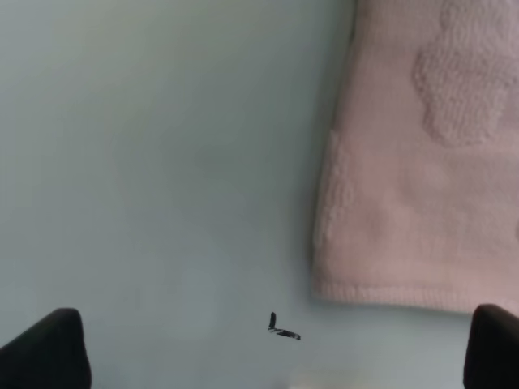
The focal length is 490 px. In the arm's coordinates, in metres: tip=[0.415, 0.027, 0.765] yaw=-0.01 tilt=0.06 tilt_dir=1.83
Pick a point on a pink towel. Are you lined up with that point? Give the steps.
Pink towel: at (417, 228)
Going straight down, the gripper lands at: (273, 240)
Error right in the picture ≈ 0.047 m
Error up in the picture ≈ 0.006 m
Picture right, in the arm's axes = (cos(yaw), sin(yaw)) = (cos(-0.01), sin(-0.01)) = (1.000, -0.010)
Picture up, in the arm's axes = (-sin(yaw), cos(yaw)) = (0.010, 1.000)
Move = error right × picture right + error up × picture up = 0.047 × (1.000, -0.010) + 0.006 × (0.010, 1.000) = (0.047, 0.006) m
Goal = tip + move = (0.415, 0.027) + (0.047, 0.006) = (0.462, 0.033) m
Distance to move = √(0.047² + 0.006²) = 0.047 m
Lined up (within 0.02 m)? 0.047 ≥ 0.02, so no
